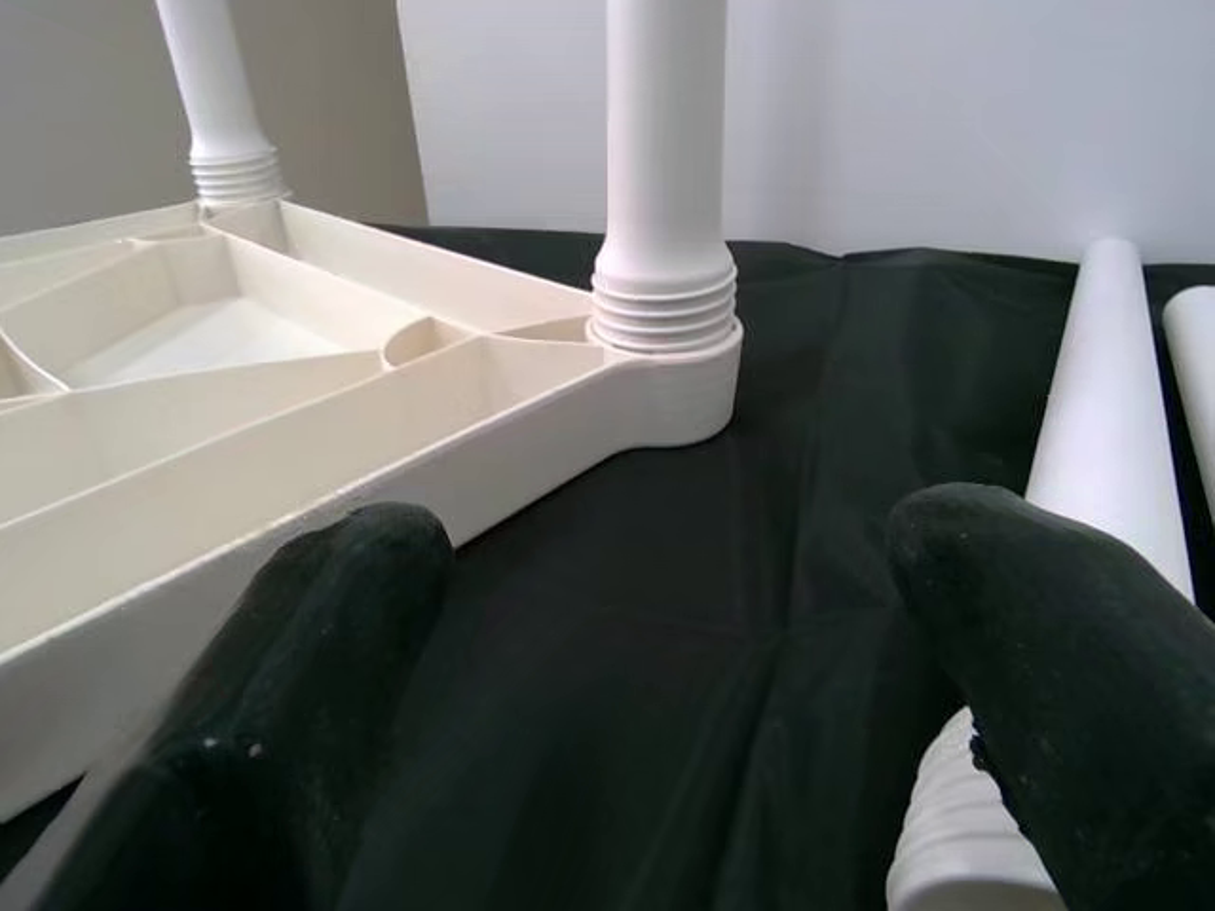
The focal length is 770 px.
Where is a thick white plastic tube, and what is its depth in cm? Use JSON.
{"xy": [234, 162], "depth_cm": 41.7}
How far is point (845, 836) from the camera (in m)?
0.13
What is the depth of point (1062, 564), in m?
0.07
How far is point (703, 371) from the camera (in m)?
0.25
